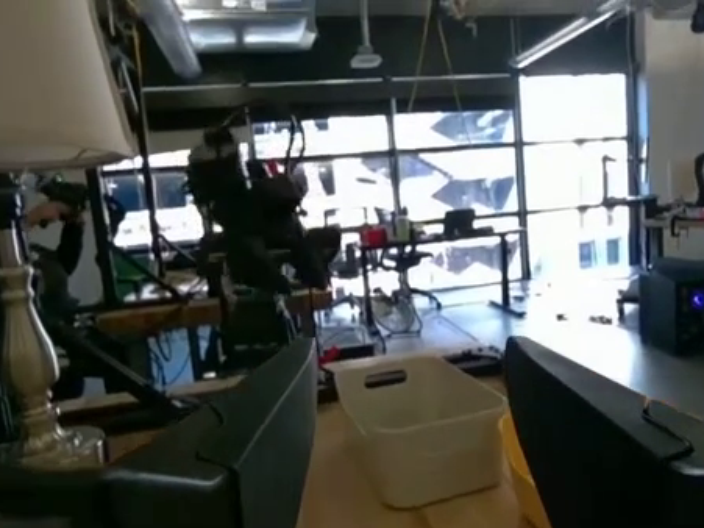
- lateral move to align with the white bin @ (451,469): right 5.9 centimetres
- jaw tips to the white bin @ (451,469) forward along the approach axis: 28.0 centimetres
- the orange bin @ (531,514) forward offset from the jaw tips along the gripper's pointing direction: 23.1 centimetres
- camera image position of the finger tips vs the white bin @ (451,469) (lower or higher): higher
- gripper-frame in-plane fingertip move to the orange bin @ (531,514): right 11.9 centimetres / down 27.5 centimetres
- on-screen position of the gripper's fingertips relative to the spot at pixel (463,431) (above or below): above
